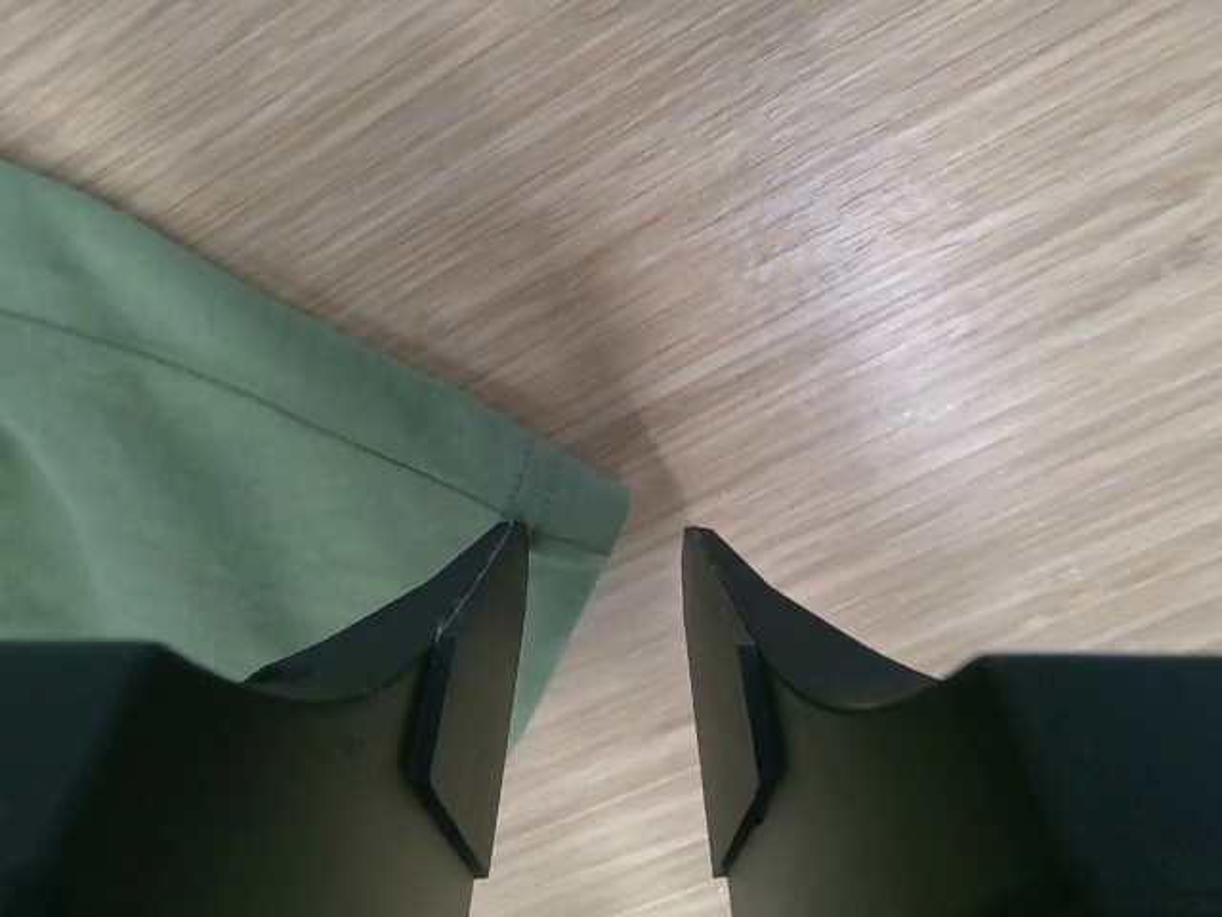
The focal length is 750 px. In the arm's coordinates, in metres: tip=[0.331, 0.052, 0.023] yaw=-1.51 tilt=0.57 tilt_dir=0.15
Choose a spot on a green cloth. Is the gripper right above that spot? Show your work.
Green cloth: at (231, 478)
Going straight down, the gripper lands at: (603, 530)
Gap right in the picture ≈ -0.075 m
Gap up in the picture ≈ 0.013 m
Picture right, in the arm's axes = (cos(yaw), sin(yaw)) = (cos(-1.51), sin(-1.51)) = (0.061, -0.998)
Picture up, in the arm's axes = (-sin(yaw), cos(yaw)) = (0.998, 0.061)
Move = gap right · picture right + gap up · picture up = -0.075 · (0.061, -0.998) + 0.013 · (0.998, 0.061) = (0.008, 0.076) m
New position = tip + move = (0.331, 0.052) + (0.008, 0.076) = (0.339, 0.128) m
Distance to move = √(0.008² + 0.076²) = 0.076 m
Lined up (within 0.02 m)? 0.076 ≥ 0.02, so no
